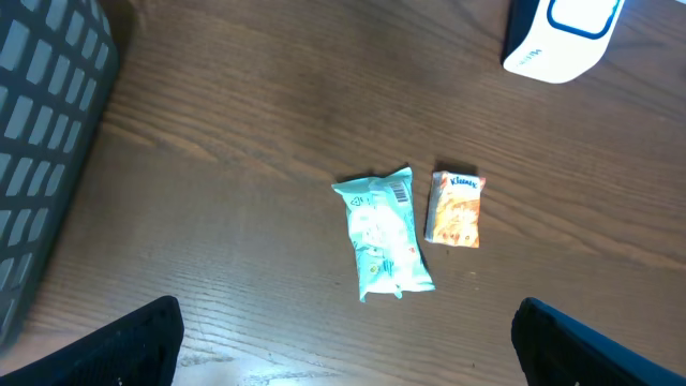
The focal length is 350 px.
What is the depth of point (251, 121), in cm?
35.0
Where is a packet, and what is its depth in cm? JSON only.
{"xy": [456, 188], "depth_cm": 34.8}
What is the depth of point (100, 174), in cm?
32.4
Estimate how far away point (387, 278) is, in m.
0.332
